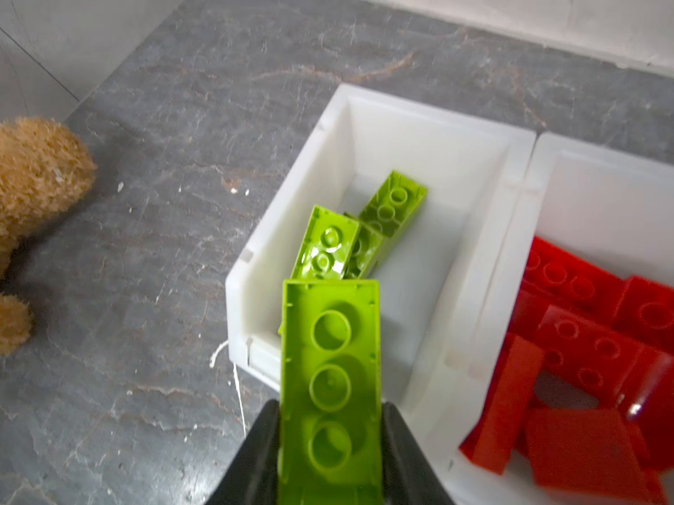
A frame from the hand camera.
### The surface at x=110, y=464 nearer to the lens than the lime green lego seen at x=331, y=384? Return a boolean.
false

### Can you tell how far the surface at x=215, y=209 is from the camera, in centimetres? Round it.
27 cm

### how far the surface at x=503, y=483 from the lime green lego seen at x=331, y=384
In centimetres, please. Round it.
12 cm

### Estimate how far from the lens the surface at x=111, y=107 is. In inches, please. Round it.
13 in

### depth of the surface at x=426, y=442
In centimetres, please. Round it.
13 cm

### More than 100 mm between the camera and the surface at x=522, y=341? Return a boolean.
true

